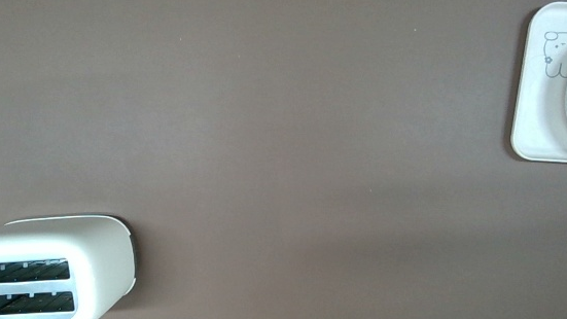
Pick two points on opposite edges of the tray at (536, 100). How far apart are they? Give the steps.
Physical span ≈ 21.5 cm
Edges: (540, 9), (540, 161)
Apparent span = 161 - 9 = 152 px
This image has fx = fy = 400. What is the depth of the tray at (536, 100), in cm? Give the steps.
Depth = focal length × physical span / apparent span = 400 × 21.5 / 152 = 56.6 cm
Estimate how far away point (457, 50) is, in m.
0.582
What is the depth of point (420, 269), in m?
0.628
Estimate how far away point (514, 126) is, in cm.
58.9
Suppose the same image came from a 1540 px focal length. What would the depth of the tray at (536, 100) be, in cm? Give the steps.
Depth = focal length × physical span / apparent span = 1540 × 21.5 / 152 = 217.8 cm
